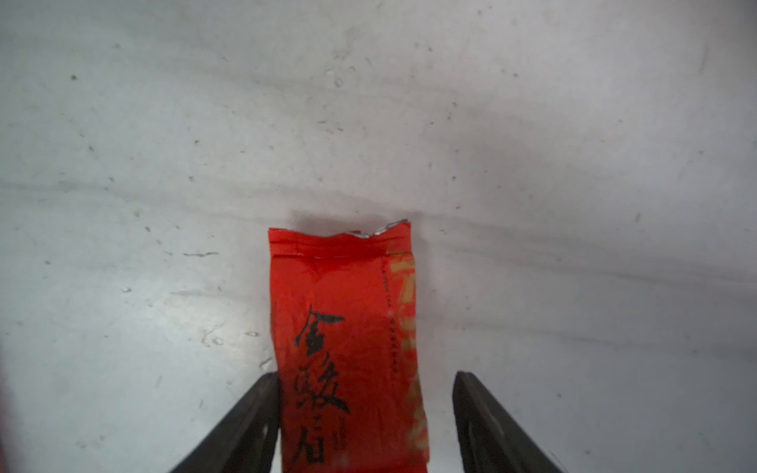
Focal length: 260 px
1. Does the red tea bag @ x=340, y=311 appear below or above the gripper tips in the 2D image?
above
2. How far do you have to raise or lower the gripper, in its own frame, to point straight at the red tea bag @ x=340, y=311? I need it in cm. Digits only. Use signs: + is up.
2.8
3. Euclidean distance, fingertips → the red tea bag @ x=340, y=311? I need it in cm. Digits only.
3.0
